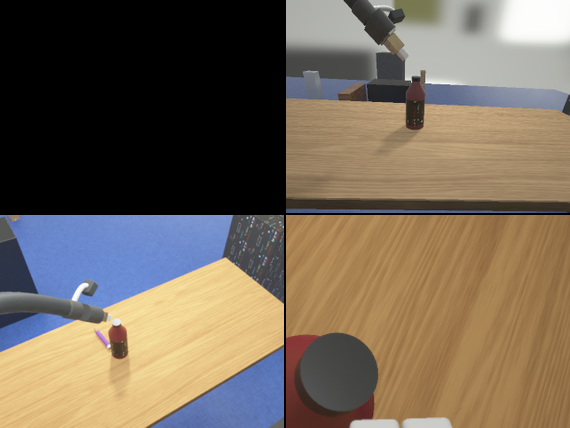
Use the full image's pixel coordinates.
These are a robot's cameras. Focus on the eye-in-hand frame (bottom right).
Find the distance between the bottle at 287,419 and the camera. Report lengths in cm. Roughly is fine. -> 18 centimetres
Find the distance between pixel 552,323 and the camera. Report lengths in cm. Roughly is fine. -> 46 centimetres
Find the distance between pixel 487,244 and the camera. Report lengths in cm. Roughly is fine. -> 46 centimetres
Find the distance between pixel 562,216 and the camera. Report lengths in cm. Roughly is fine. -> 52 centimetres
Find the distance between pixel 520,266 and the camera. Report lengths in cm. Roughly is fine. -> 47 centimetres
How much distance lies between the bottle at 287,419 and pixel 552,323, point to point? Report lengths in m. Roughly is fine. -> 0.34 metres
